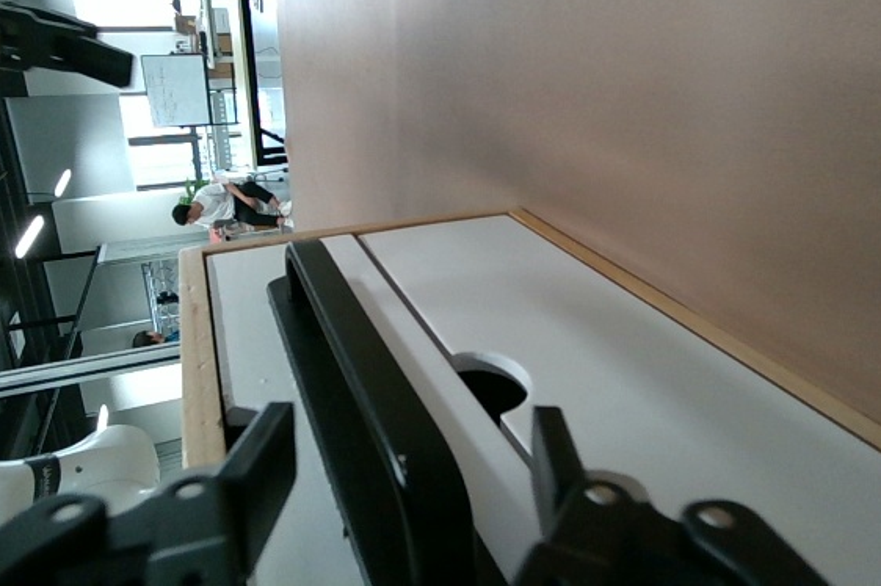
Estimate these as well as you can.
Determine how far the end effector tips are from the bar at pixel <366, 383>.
approx. 2.4 cm
